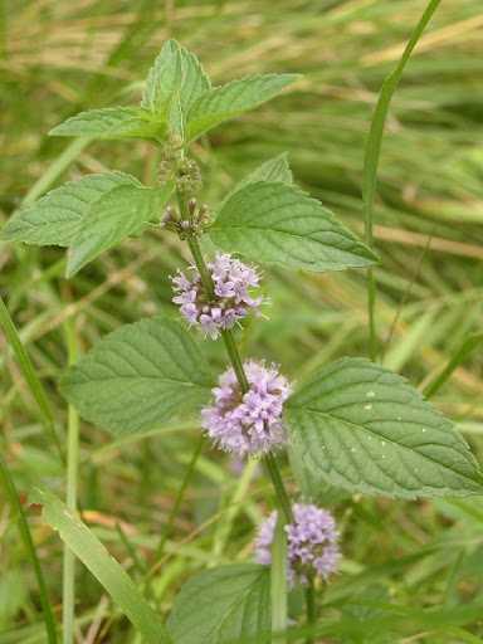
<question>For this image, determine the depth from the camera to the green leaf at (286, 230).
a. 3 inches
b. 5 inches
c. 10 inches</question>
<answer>c</answer>
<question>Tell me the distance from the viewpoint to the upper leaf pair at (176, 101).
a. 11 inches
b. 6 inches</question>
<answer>a</answer>
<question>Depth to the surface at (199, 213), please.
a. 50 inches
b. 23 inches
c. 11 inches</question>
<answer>c</answer>
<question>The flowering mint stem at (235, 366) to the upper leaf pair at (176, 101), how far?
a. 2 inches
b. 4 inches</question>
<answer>a</answer>
